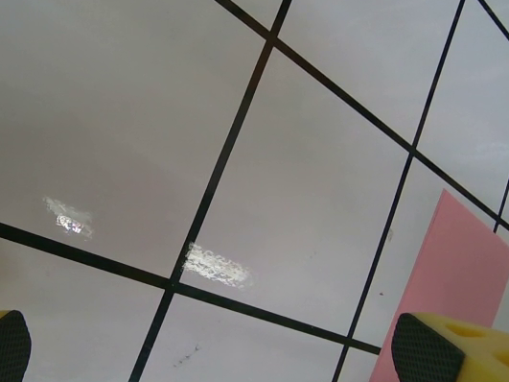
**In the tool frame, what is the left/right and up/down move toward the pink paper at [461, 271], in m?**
Right by 0.149m, down by 0.068m

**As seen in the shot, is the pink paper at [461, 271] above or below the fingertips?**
Above

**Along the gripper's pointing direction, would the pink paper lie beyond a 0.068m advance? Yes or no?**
Yes

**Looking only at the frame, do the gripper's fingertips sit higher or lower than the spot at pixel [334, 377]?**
Higher

